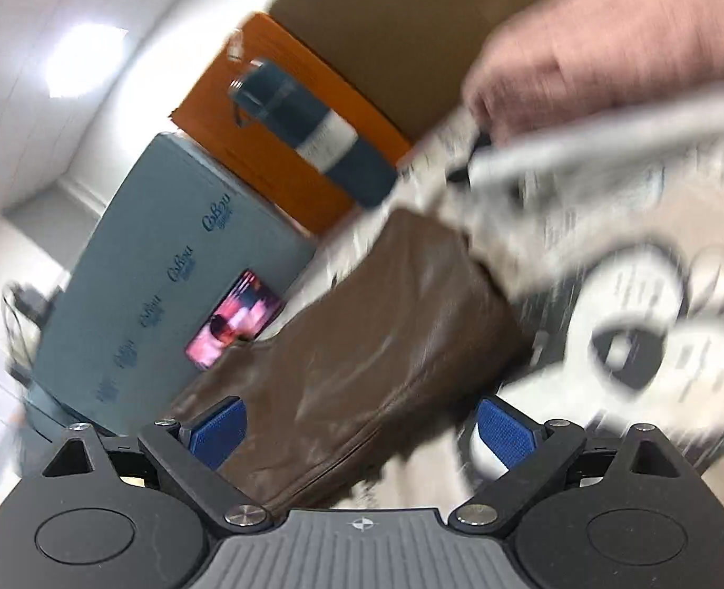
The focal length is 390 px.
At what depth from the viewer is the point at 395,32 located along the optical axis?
414 mm

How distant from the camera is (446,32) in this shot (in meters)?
0.408

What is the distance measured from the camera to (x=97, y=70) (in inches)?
104.32

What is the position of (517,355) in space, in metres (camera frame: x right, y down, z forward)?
(0.076, 0.029, 0.181)

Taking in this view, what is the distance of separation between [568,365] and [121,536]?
6.76 inches

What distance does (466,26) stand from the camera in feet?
1.311

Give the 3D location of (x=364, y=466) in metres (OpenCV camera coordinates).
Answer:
(0.001, 0.094, 0.202)

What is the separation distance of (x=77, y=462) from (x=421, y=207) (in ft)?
1.003

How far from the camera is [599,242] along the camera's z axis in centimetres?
18.0

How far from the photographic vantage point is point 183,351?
55.0 centimetres

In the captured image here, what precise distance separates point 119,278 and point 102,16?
3193 mm

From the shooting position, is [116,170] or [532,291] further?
[116,170]

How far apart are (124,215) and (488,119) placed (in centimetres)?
46.2

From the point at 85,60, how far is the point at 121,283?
11.190ft

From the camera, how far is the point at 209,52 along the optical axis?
3.198 metres

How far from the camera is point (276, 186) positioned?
536 mm

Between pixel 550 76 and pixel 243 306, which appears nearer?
pixel 550 76

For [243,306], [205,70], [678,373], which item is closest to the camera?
[678,373]

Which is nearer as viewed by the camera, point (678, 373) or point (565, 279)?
point (678, 373)

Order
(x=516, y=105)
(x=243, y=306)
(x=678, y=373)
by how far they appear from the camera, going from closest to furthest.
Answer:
(x=678, y=373), (x=516, y=105), (x=243, y=306)

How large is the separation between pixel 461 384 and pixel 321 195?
0.419 metres

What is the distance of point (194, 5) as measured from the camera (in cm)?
290.7

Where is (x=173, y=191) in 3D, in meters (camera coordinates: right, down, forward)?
(-0.248, -0.138, 0.465)
